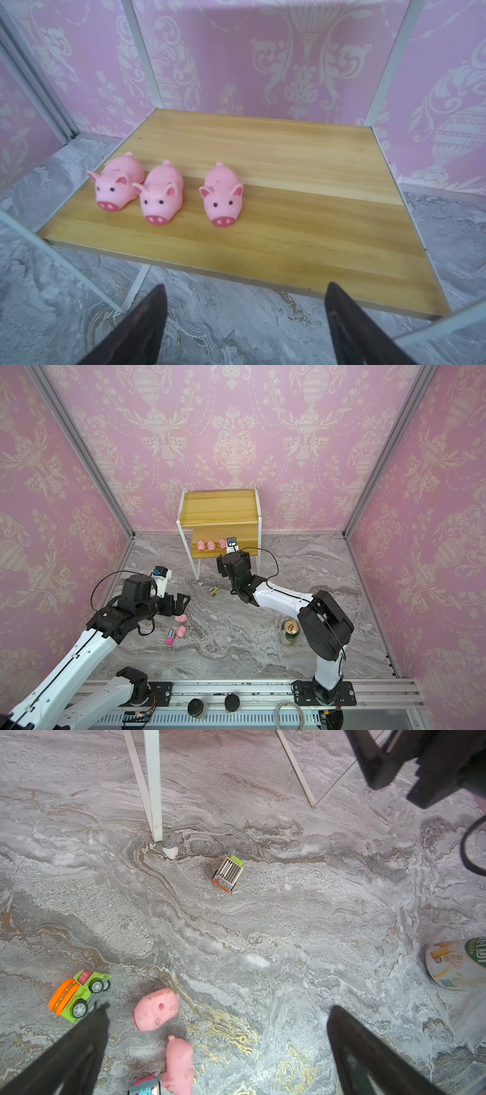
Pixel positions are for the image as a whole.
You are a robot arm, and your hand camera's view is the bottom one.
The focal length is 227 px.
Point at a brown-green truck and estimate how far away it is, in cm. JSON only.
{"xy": [228, 874], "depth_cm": 28.3}
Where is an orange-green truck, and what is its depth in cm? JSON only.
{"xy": [79, 995], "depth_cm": 21.8}
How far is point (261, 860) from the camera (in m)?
0.345
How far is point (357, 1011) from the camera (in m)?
0.306
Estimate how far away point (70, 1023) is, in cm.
23.0
